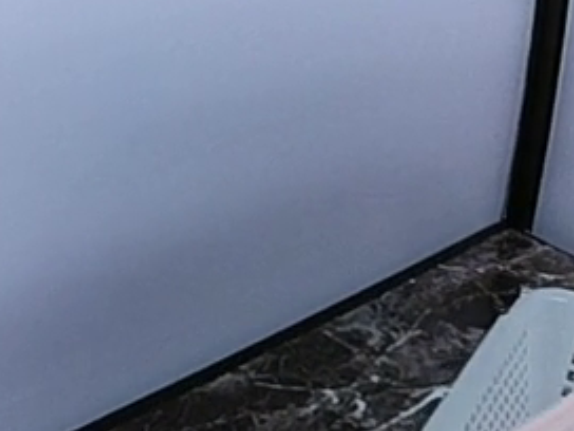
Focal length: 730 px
What is the depth value of the point at (570, 115)?
Answer: Approx. 0.823 m
Which is farther from the spot the photo was taken from, the point at (228, 298) or the point at (522, 408)?
Answer: The point at (228, 298)
Is the point at (9, 419) out past 0.26 m from the camera? Write 1 for yes and 0 for no.
Answer: 1
